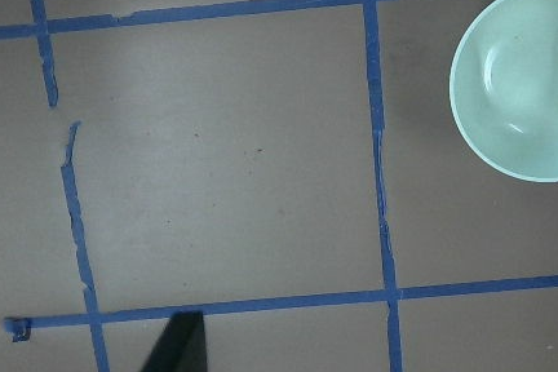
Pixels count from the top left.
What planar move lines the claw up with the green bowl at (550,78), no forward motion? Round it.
Right: 6 inches / up: 2 inches.
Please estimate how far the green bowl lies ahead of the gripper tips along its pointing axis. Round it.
Around 12 inches.
